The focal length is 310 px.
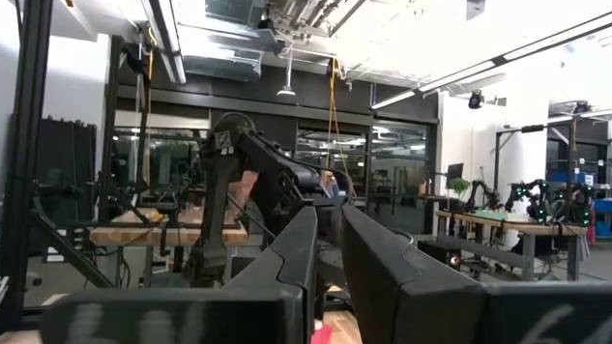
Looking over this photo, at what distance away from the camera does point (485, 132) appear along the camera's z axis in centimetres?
564.1

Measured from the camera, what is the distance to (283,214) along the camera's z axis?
531 mm

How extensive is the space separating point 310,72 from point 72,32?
131.72 inches

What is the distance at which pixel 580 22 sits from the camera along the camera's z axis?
3148 mm

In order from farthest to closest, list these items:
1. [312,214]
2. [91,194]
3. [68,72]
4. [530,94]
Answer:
[530,94]
[68,72]
[91,194]
[312,214]

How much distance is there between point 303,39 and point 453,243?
10.007 ft

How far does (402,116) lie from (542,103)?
2.078 m

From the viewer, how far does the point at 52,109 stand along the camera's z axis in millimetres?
3450

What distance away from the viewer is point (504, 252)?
306.5 centimetres

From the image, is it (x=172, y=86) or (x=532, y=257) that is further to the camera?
(x=172, y=86)

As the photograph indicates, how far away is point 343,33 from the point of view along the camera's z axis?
4.106m

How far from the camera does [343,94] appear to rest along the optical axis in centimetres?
551.8

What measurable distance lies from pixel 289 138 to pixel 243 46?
172.0 cm

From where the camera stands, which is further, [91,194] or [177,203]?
[91,194]

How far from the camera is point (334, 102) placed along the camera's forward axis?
547.7 cm

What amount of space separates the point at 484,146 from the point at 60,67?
6.390m

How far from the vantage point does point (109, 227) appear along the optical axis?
163.9 cm

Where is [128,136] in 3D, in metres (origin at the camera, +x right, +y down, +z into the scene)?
(-2.640, -0.524, 4.642)

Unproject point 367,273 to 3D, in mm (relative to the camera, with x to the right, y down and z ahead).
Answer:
(16, 26, 82)

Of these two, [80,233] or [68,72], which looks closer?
[80,233]

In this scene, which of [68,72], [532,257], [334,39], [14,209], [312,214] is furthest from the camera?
[334,39]

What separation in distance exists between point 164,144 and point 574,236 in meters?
5.237

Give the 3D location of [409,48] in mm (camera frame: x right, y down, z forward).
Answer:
(1439, -1717, 4369)
